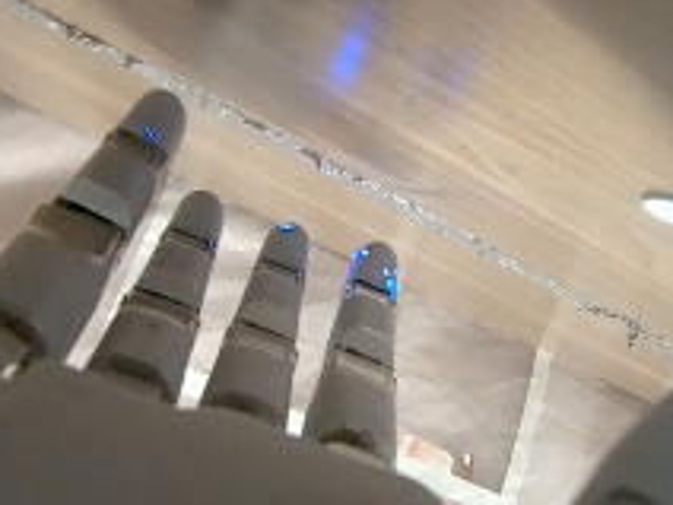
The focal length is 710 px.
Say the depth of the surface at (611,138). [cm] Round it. 13 cm
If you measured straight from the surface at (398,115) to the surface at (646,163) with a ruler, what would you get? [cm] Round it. 5 cm
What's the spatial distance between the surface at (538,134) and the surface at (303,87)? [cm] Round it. 6 cm
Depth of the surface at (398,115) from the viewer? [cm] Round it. 16 cm
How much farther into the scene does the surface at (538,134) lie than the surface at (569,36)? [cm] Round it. 4 cm
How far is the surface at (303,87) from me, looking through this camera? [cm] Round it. 17 cm
